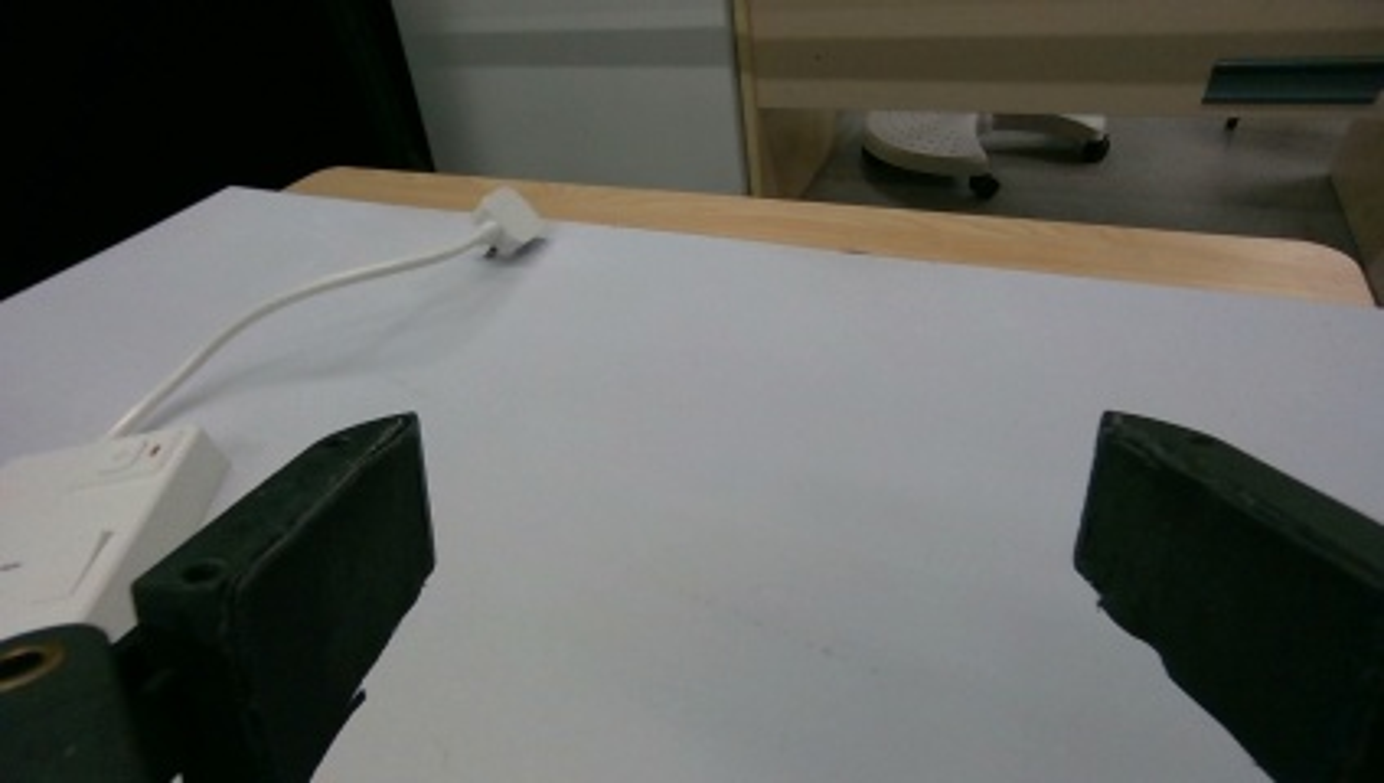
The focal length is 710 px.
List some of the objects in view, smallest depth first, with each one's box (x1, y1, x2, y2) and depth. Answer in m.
1. white power strip: [0, 427, 228, 639]; 0.271 m
2. white office chair base: [862, 111, 1110, 199]; 1.706 m

